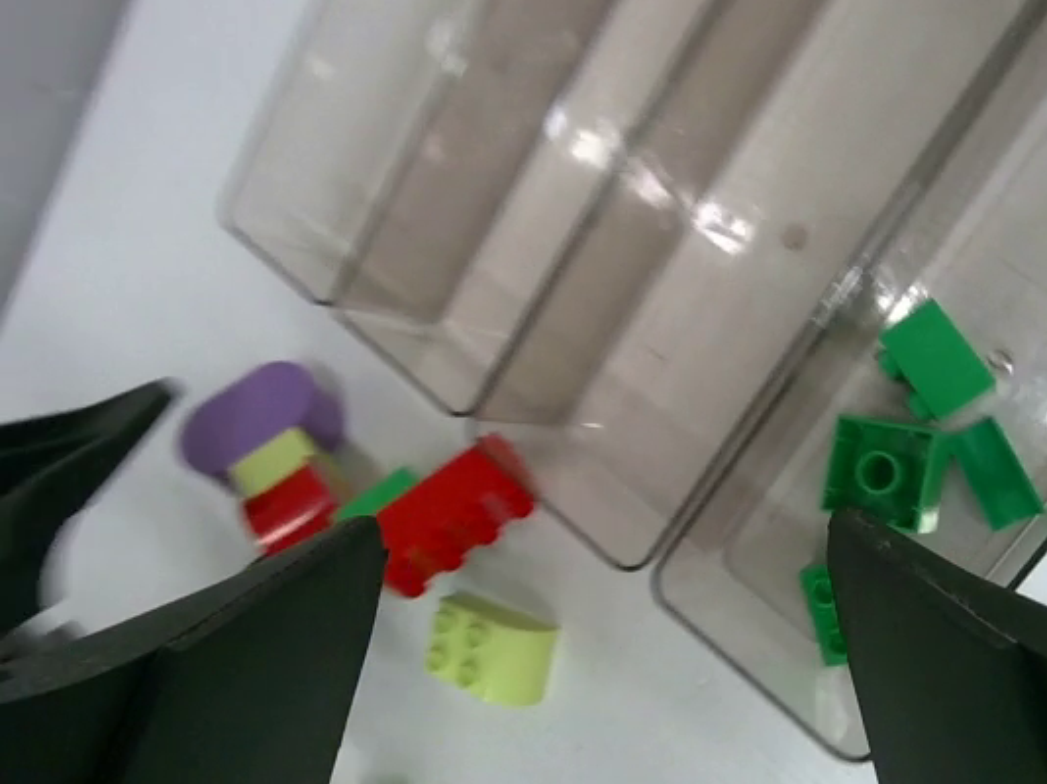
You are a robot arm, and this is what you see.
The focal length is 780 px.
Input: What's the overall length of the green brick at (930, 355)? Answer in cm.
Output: Around 3.0 cm
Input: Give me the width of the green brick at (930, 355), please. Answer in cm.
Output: Around 2.0 cm
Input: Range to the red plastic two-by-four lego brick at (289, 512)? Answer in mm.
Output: Around 294 mm
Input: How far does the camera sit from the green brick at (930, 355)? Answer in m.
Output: Around 0.221 m
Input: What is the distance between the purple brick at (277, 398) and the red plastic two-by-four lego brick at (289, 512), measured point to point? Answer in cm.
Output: Around 6.3 cm
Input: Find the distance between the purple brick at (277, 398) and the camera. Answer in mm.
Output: Around 331 mm
